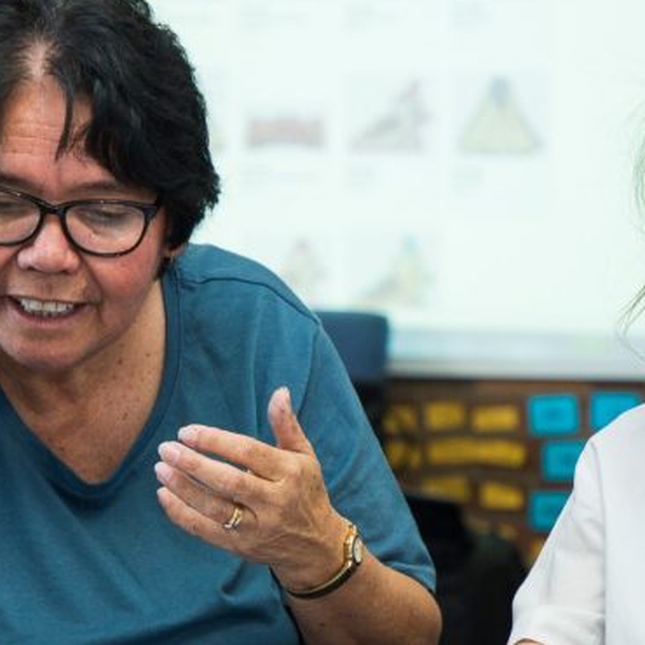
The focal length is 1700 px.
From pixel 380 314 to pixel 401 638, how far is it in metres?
1.84

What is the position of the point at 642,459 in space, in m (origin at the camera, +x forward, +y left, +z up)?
(1.46, -0.28, -0.12)

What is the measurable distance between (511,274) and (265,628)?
6.65 feet

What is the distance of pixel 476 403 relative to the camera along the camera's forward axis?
3517 millimetres

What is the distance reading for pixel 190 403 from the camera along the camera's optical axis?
1.58 m

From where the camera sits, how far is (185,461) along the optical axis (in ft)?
4.18

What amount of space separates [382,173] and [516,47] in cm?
37

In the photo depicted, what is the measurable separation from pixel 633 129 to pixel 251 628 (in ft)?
6.94

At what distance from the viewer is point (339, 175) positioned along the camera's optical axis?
3.54 m

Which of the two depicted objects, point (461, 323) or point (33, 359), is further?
point (461, 323)

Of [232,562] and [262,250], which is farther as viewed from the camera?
[262,250]

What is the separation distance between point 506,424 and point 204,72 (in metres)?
0.97

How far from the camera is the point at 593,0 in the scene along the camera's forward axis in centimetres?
339

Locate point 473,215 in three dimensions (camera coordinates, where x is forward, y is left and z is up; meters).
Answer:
(3.48, -0.31, 0.22)

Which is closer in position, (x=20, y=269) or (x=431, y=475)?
(x=20, y=269)

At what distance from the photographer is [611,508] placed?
1449mm

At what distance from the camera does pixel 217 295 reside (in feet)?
5.45

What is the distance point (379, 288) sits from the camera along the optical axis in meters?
3.53

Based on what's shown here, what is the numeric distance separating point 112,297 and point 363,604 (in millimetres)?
341

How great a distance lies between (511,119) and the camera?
3.45m

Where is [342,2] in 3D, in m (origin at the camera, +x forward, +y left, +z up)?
(3.53, -0.04, 0.66)
